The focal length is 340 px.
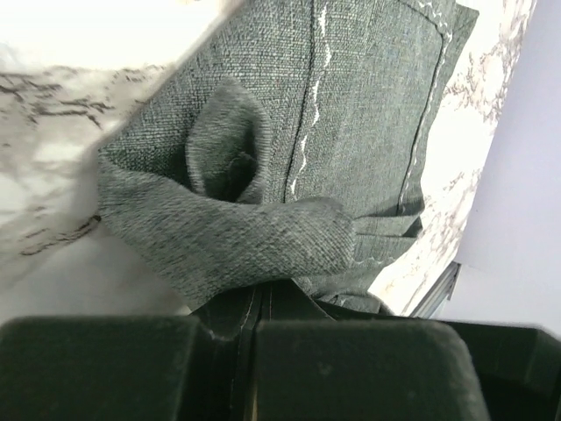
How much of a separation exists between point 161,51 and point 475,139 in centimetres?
49.1

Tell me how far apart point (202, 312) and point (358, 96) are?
0.495ft

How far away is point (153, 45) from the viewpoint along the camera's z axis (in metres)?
0.10

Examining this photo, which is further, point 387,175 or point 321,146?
point 387,175

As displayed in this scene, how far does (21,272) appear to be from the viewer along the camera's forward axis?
89mm

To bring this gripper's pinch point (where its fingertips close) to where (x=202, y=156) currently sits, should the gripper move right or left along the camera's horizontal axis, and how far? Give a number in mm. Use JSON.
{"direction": "left", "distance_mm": 21}

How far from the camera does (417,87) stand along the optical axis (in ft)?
0.81

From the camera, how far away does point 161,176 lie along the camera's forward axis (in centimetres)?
10.6

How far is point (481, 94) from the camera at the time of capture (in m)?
0.42

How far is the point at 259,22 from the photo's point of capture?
0.394 ft

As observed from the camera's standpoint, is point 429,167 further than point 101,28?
Yes

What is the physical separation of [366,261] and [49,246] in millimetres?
222

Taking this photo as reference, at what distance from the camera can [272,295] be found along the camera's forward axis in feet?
0.31

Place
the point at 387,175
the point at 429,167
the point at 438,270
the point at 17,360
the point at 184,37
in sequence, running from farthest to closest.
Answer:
1. the point at 438,270
2. the point at 429,167
3. the point at 387,175
4. the point at 184,37
5. the point at 17,360

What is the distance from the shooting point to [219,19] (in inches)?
4.34

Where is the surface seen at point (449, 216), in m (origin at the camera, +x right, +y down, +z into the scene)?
(0.245, 0.002, 0.503)

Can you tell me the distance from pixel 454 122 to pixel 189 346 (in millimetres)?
397

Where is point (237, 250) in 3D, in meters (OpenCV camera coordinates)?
(-0.013, 0.010, 0.095)

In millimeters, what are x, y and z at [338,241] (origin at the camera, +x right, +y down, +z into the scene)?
(16, 8, 100)

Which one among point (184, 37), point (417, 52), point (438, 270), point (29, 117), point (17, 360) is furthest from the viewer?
point (438, 270)

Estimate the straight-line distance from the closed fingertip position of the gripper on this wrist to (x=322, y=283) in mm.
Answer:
83

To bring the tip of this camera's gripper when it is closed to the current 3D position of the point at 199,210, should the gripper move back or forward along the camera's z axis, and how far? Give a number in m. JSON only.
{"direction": "back", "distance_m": 0.052}

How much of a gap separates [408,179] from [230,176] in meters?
0.21

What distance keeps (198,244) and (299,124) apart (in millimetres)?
84

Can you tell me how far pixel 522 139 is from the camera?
581 millimetres

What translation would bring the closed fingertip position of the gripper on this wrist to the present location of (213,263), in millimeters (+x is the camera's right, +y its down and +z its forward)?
(-13, -5, -51)

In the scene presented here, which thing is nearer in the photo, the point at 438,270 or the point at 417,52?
the point at 417,52
